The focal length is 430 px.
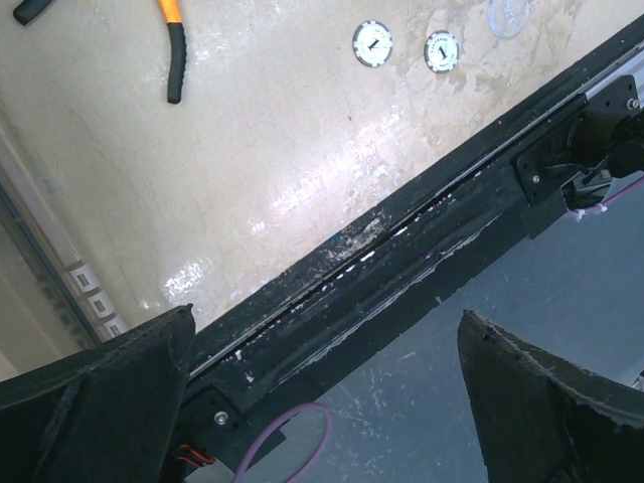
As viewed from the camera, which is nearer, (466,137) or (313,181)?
(313,181)

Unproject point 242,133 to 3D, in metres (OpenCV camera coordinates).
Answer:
(-0.070, -0.096, 0.389)

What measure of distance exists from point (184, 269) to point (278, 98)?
0.178m

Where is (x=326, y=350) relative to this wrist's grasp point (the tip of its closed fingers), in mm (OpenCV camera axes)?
(4, 95, 328)

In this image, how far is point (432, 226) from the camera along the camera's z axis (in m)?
0.481

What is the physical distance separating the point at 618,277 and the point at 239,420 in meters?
0.565

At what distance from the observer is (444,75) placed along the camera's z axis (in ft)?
1.439

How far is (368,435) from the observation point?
0.530 metres

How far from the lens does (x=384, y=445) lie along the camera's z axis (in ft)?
1.783

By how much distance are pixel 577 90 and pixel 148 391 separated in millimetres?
568

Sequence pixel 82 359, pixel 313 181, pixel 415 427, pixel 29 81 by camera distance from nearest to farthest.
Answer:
pixel 82 359 → pixel 29 81 → pixel 313 181 → pixel 415 427

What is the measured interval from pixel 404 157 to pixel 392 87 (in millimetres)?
71

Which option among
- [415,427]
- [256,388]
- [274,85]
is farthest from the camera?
[415,427]

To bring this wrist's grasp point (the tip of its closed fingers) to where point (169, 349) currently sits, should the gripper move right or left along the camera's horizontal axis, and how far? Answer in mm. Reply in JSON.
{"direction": "left", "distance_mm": 45}

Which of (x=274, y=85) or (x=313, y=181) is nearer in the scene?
(x=274, y=85)

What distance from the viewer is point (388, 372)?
1.684 ft

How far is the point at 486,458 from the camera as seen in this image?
113 mm

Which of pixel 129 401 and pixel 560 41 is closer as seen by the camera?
pixel 129 401

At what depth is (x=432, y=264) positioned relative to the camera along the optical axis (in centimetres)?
49.1

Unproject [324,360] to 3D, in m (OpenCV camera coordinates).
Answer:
(0.003, 0.132, 0.477)

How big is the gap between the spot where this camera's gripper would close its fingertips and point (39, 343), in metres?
0.175

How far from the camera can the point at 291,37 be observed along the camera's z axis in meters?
0.380

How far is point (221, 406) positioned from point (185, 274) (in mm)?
146

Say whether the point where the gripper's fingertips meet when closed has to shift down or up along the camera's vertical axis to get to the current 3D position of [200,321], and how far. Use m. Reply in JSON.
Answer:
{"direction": "down", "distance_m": 0.052}

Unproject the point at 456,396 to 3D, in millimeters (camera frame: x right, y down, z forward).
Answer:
(180, 208, 564)

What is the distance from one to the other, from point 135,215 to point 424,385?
38.8 centimetres

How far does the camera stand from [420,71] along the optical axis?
42.9 centimetres
